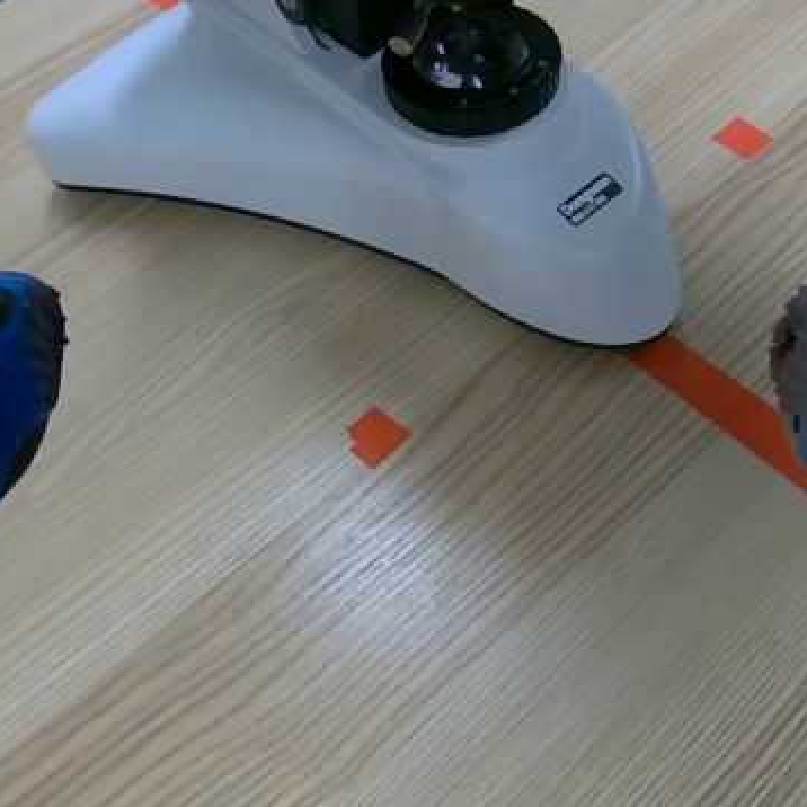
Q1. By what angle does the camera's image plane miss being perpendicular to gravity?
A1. 31 deg

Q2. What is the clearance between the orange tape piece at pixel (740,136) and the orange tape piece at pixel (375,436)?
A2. 7.7 inches

